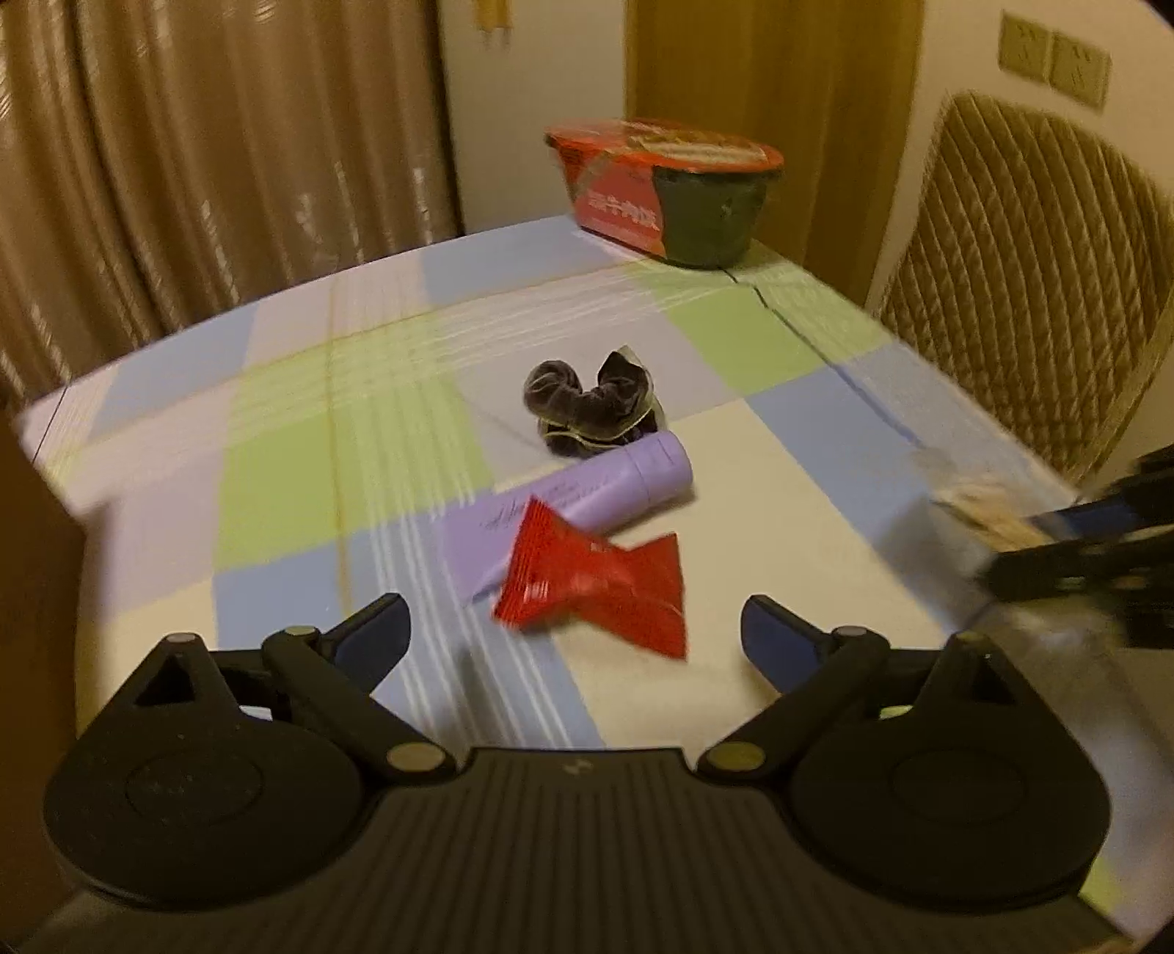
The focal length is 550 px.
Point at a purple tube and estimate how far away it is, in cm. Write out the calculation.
Location: (588, 500)
Opposite edges: (448, 563), (681, 446)
Size in pixels = √((681 − 448)² + (563 − 446)²) = 261 px
Actual size ≈ 11.0 cm
Depth = focal length × actual size ÷ size in pixels = 550 × 11.0 ÷ 261 = 23.2 cm
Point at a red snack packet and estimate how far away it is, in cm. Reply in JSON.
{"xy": [595, 588], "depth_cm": 18.6}
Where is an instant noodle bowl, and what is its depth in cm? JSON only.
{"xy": [668, 191], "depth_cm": 33.7}
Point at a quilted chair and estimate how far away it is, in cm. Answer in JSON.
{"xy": [1028, 279], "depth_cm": 48.6}
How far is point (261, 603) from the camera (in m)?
0.21
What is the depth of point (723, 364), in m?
0.31
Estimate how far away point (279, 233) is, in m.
1.10
